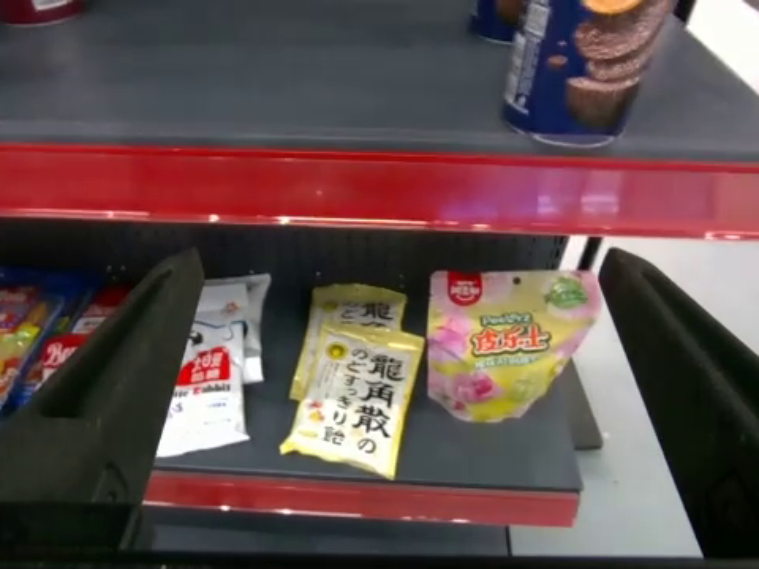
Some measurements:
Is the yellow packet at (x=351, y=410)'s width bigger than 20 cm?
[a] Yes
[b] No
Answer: b
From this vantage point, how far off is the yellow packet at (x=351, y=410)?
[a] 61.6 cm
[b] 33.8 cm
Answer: a
